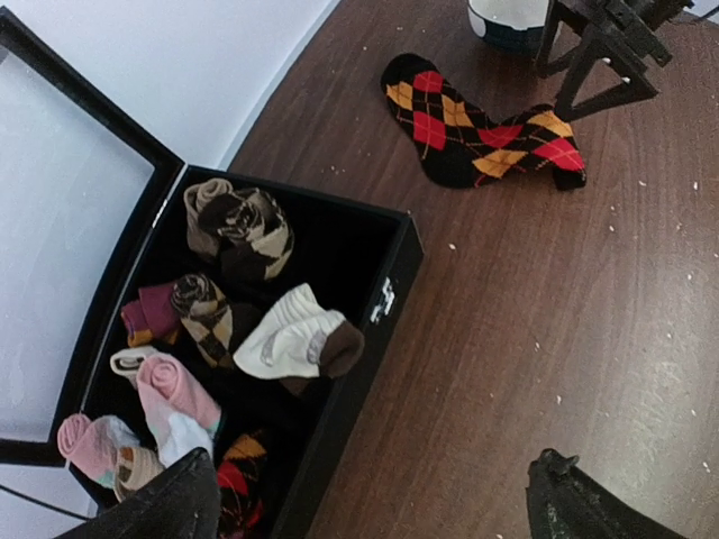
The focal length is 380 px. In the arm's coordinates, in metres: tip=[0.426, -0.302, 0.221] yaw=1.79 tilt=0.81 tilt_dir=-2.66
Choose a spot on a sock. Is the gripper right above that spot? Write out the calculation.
Sock: at (467, 151)
Spot straight below the gripper: (443, 434)
Offset right in the image: about 0.041 m
Offset up in the image: about 0.255 m
Image right, in the arm's axes = (cos(yaw), sin(yaw)) = (cos(1.79), sin(1.79)) = (-0.217, 0.976)
Image up, in the arm's axes = (-sin(yaw), cos(yaw)) = (-0.976, -0.217)
Move = offset right * image right + offset up * image up = 0.041 * (-0.217, 0.976) + 0.255 * (-0.976, -0.217) = (-0.258, -0.015) m
Goal = tip + move = (0.426, -0.302) + (-0.258, -0.015) = (0.168, -0.317) m
Distance to move = sqrt((-0.258)^2 + (-0.015)^2) = 0.258 m
Lined up (within 0.02 m)? 0.258 >= 0.02, so no
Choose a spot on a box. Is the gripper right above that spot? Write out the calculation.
Box: at (357, 252)
Spot straight below the gripper: (443, 434)
Offset right in the image: about -0.065 m
Offset up in the image: about 0.154 m
Image right, in the arm's axes = (cos(yaw), sin(yaw)) = (cos(1.79), sin(1.79)) = (-0.217, 0.976)
Image up, in the arm's axes = (-sin(yaw), cos(yaw)) = (-0.976, -0.217)
Move = offset right * image right + offset up * image up = -0.065 * (-0.217, 0.976) + 0.154 * (-0.976, -0.217) = (-0.136, -0.097) m
Goal = tip + move = (0.426, -0.302) + (-0.136, -0.097) = (0.290, -0.399) m
Distance to move = sqrt((-0.136)^2 + (-0.097)^2) = 0.167 m
Lined up (within 0.02 m)? 0.167 >= 0.02, so no
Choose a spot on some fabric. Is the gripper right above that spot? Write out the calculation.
Fabric: at (245, 218)
Spot straight below the gripper: (443, 434)
Offset right in the image: about -0.142 m
Offset up in the image: about 0.167 m
Image right, in the arm's axes = (cos(yaw), sin(yaw)) = (cos(1.79), sin(1.79)) = (-0.217, 0.976)
Image up, in the arm's axes = (-sin(yaw), cos(yaw)) = (-0.976, -0.217)
Move = offset right * image right + offset up * image up = -0.142 * (-0.217, 0.976) + 0.167 * (-0.976, -0.217) = (-0.132, -0.175) m
Goal = tip + move = (0.426, -0.302) + (-0.132, -0.175) = (0.294, -0.477) m
Distance to move = sqrt((-0.132)^2 + (-0.175)^2) = 0.219 m
Lined up (within 0.02 m)? 0.219 >= 0.02, so no
